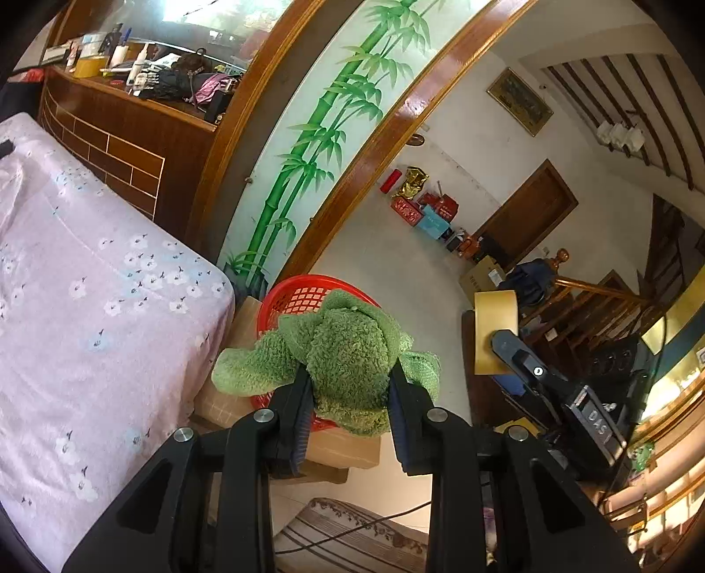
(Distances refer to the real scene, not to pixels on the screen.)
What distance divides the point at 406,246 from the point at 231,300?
109.45 inches

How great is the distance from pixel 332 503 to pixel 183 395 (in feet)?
1.070

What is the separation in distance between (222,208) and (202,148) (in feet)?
0.569

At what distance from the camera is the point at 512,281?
2.149 meters

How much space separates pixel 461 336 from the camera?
2404 millimetres

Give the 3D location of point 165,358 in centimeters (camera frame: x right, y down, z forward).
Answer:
(-18.4, 6.5, 21.9)

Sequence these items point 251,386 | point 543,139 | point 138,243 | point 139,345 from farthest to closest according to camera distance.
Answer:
point 543,139 > point 138,243 > point 139,345 > point 251,386

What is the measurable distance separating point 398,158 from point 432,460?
416.5cm

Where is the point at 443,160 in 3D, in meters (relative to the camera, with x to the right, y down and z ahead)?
(1.370, -1.956, 3.480)

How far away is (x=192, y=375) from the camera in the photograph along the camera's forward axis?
0.251 m

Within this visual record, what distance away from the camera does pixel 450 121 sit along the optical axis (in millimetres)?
3126

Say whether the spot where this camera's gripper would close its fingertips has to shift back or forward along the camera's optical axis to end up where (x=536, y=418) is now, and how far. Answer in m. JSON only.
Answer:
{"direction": "forward", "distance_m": 0.056}

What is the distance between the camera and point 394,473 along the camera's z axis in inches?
43.02

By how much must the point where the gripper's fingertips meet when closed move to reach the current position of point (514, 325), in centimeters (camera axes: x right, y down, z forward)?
(11.8, -1.2, 3.8)

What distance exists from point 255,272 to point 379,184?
3.515m

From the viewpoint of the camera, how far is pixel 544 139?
2829 millimetres

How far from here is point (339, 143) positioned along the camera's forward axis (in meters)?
0.515

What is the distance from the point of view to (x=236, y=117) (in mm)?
376

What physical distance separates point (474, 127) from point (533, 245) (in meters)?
2.194

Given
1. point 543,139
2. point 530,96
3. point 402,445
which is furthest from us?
point 543,139

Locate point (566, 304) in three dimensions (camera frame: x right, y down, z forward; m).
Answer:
(2.166, 0.108, 2.085)

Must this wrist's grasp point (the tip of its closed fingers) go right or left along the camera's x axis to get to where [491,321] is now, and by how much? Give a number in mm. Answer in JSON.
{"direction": "right", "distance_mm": 101}

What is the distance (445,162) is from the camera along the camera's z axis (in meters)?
3.495

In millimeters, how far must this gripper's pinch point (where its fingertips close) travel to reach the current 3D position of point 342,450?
364

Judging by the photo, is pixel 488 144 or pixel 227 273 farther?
pixel 488 144

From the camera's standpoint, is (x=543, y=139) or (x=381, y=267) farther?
(x=543, y=139)

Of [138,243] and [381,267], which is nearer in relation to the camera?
[138,243]
